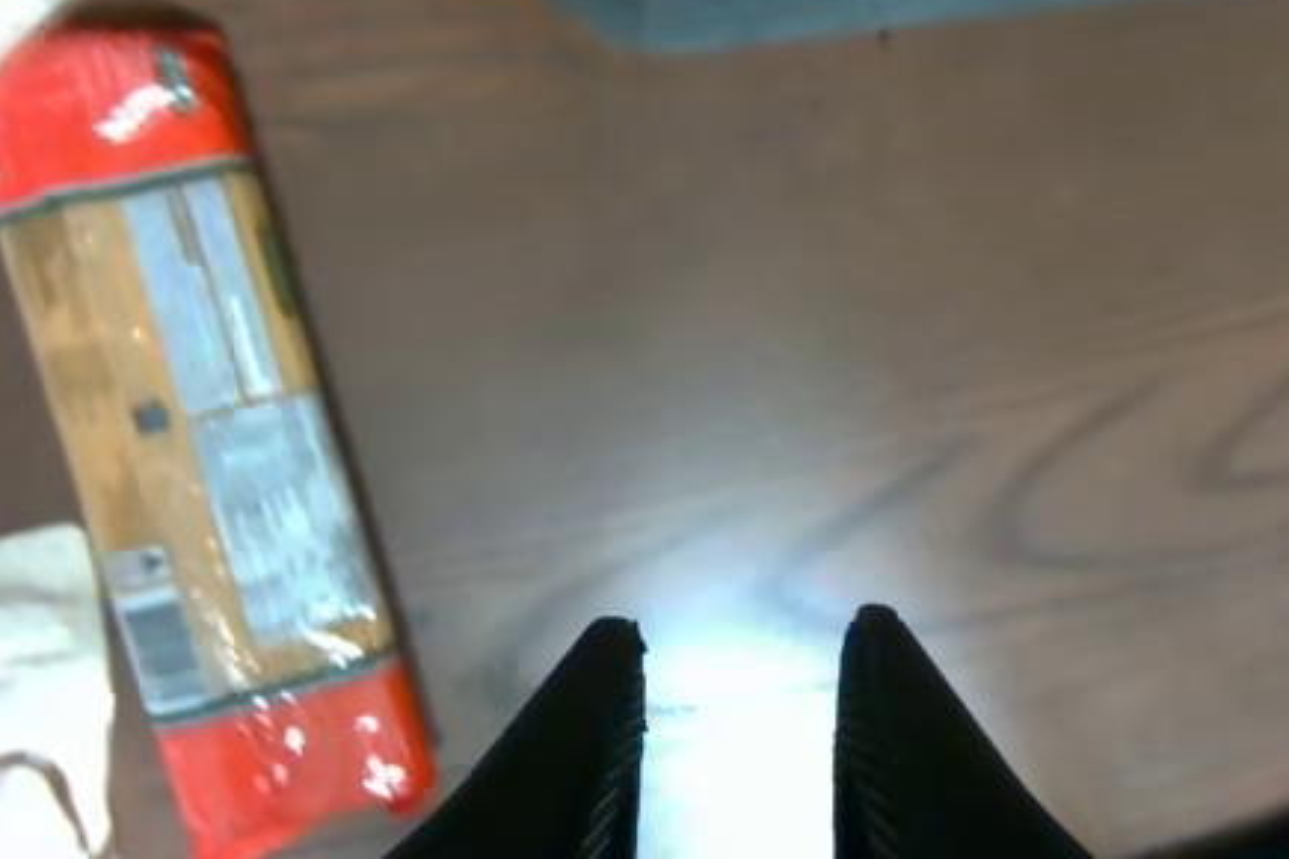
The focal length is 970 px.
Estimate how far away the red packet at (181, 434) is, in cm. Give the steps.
Real span ≈ 8.6 cm
Edges: (72, 468), (328, 390)
Apparent span = √((328 − 72)² + (468 − 390)²) = 268 px
Depth = focal length × real span / apparent span = 970 × 8.6 / 268 = 31.1 cm
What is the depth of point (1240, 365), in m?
0.401
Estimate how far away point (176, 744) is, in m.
0.329
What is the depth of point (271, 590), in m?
0.329
